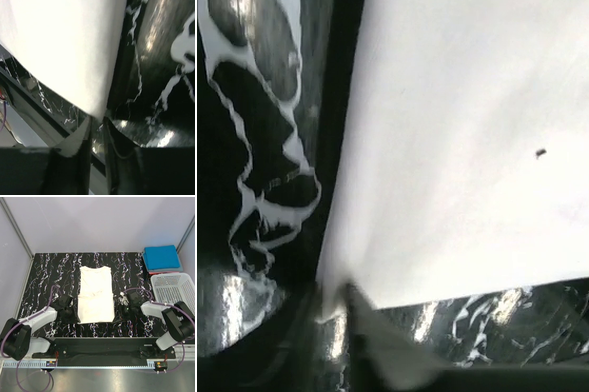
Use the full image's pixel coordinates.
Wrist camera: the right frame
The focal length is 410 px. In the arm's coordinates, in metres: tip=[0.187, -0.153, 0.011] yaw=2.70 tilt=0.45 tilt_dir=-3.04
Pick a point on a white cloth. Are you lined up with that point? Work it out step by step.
White cloth: pixel (500, 140)
Going straight down, the gripper lands at: (323, 286)
Gap right in the image ≈ 0.064 m
Gap up in the image ≈ 0.048 m
Image right, in the arm's axes = (cos(yaw), sin(yaw)) = (cos(2.70), sin(2.70)) = (-0.904, 0.427)
Image up, in the arm's axes = (-sin(yaw), cos(yaw)) = (-0.427, -0.904)
Move = gap right × image right + gap up × image up = 0.064 × (-0.904, 0.427) + 0.048 × (-0.427, -0.904) = (-0.078, -0.016) m
Target = tip + move = (0.187, -0.153) + (-0.078, -0.016) = (0.109, -0.169) m
Distance to move = √((-0.078)² + (-0.016)²) = 0.080 m
Lined up (within 0.02 m)? 0.080 ≥ 0.02, so no
